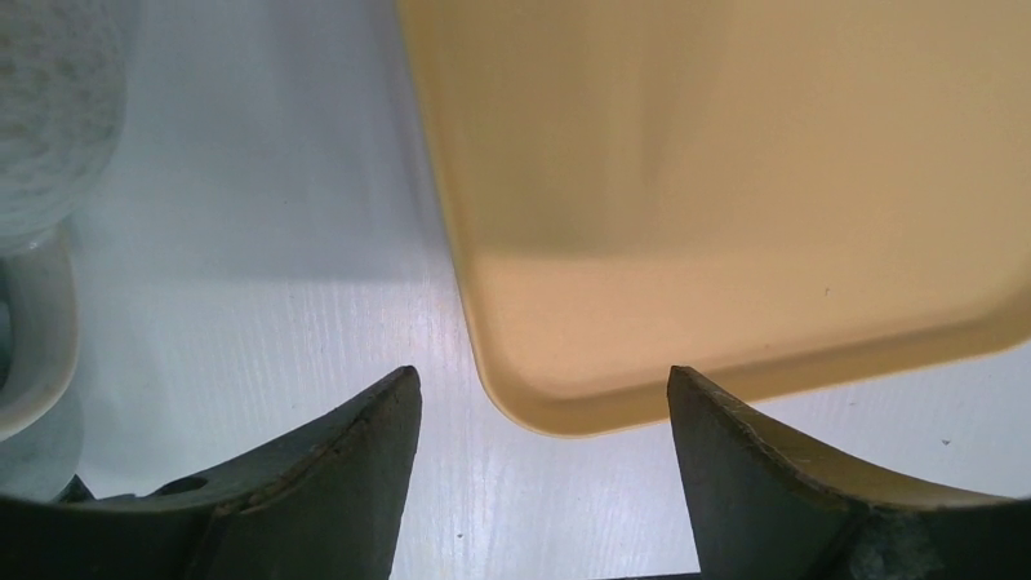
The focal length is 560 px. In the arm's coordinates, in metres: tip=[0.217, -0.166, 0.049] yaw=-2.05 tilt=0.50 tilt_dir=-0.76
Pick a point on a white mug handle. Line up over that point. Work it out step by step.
White mug handle: at (35, 265)
Where the gripper would land: (526, 316)
Error right in the image ≈ -0.126 m
Error up in the image ≈ 0.032 m
Image right, in the arm's axes = (cos(yaw), sin(yaw)) = (cos(-2.05), sin(-2.05)) = (-0.461, -0.887)
Image up, in the arm's axes = (-sin(yaw), cos(yaw)) = (0.887, -0.461)
Move = error right × image right + error up × image up = -0.126 × (-0.461, -0.887) + 0.032 × (0.887, -0.461) = (0.086, 0.097) m
Goal = tip + move = (0.217, -0.166) + (0.086, 0.097) = (0.303, -0.069) m
Distance to move = √(0.086² + 0.097²) = 0.130 m
Already lined up (within 0.02 m)? 0.130 ≥ 0.02, so no
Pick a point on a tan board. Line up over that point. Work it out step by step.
Tan board: at (765, 186)
Where the gripper would land: (526, 316)
Error right in the image ≈ 0.079 m
Error up in the image ≈ 0.042 m
Image right, in the arm's axes = (cos(yaw), sin(yaw)) = (cos(-2.05), sin(-2.05)) = (-0.461, -0.887)
Image up, in the arm's axes = (-sin(yaw), cos(yaw)) = (0.887, -0.461)
Move = error right × image right + error up × image up = 0.079 × (-0.461, -0.887) + 0.042 × (0.887, -0.461) = (0.001, -0.089) m
Goal = tip + move = (0.217, -0.166) + (0.001, -0.089) = (0.218, -0.255) m
Distance to move = √(0.001² + (-0.089)²) = 0.089 m
Already lined up (within 0.02 m)? 0.089 ≥ 0.02, so no
